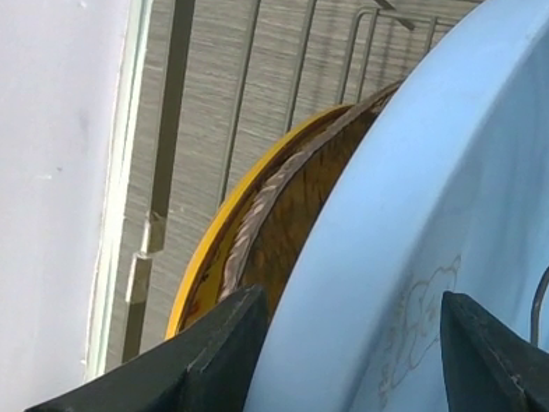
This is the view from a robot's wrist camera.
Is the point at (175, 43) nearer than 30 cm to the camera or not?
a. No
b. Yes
a. No
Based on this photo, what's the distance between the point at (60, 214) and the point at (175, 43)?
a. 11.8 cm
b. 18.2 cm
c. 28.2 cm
b. 18.2 cm
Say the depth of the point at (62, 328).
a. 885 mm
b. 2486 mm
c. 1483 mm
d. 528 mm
d. 528 mm
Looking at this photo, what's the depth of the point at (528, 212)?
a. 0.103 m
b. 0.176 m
b. 0.176 m
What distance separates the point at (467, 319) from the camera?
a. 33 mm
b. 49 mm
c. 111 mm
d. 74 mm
c. 111 mm
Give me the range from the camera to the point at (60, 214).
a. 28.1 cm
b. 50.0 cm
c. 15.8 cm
b. 50.0 cm
